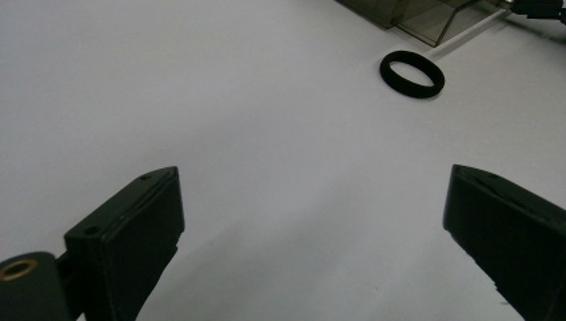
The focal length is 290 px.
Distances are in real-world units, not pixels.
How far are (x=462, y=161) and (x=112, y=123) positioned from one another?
0.201 metres

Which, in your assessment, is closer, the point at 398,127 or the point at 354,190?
the point at 354,190

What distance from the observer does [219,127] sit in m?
0.165

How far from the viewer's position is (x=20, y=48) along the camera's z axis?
18.6 centimetres

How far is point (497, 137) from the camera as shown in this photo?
0.185m

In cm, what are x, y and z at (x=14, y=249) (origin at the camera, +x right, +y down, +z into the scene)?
(-10.9, 3.6, 11.6)

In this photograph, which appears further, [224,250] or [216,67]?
[216,67]

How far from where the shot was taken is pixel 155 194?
76 millimetres

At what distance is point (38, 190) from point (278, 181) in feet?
0.365

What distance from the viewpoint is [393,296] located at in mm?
121

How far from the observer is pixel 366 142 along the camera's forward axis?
0.560 feet

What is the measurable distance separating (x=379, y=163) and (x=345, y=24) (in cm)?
14.6

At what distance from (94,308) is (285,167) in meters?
0.106

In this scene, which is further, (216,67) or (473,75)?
(473,75)

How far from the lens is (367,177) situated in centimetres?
15.6

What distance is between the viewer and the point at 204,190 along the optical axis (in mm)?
141

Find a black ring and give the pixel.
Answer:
[411, 72]

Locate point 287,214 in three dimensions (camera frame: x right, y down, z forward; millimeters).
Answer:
(2, 26, 138)
